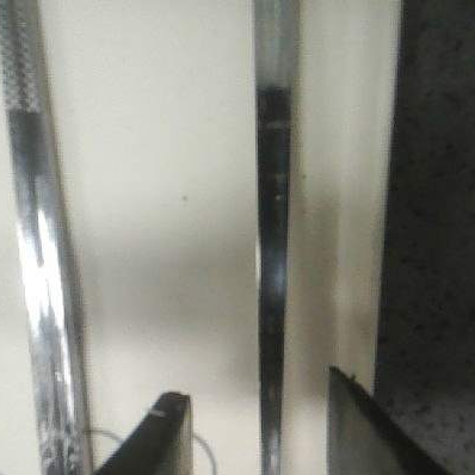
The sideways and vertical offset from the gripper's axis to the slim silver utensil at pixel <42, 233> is 5.5cm left and 2.9cm up.
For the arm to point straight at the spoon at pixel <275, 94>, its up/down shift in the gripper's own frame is 6.2cm up.
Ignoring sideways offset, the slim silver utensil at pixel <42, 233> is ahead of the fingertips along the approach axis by 4.1cm.
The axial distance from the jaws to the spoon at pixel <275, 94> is 4.1cm.
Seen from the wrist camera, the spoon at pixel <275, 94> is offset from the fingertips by 0.2cm right.
